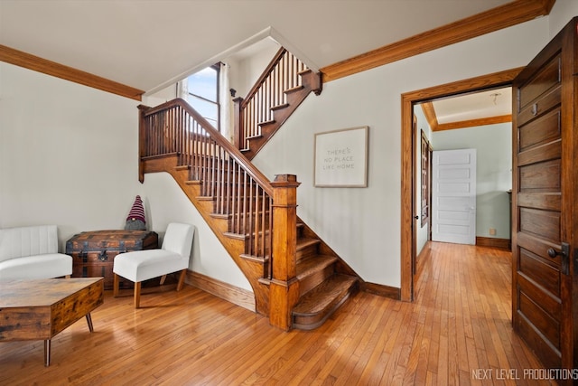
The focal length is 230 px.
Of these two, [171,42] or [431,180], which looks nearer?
[171,42]

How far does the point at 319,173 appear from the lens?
310cm

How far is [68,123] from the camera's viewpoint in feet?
10.4

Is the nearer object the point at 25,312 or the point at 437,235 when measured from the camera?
the point at 25,312

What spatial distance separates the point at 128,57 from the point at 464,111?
231 inches

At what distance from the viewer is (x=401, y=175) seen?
2539 mm

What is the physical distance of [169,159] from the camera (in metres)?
3.38

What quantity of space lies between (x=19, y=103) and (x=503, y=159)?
321 inches

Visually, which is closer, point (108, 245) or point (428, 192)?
point (108, 245)

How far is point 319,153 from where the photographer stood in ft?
10.1

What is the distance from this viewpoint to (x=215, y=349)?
1771mm

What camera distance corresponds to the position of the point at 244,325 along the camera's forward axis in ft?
6.87

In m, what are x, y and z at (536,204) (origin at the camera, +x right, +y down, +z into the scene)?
(1.77, 0.08, 1.68)

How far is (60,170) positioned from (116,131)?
89cm

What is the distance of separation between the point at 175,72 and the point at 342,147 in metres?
2.56

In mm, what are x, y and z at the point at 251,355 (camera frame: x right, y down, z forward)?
(-272, 1178, 1702)

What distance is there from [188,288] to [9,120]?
2.88m

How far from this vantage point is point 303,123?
3.26 m

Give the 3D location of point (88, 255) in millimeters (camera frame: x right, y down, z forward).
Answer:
(-2445, 758, 2857)

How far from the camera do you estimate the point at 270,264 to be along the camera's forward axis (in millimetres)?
2189

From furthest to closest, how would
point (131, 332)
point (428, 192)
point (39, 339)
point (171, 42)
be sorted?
point (428, 192)
point (171, 42)
point (131, 332)
point (39, 339)

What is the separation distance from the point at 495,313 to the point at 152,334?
3.14m

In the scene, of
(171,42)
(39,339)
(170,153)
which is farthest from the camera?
(170,153)
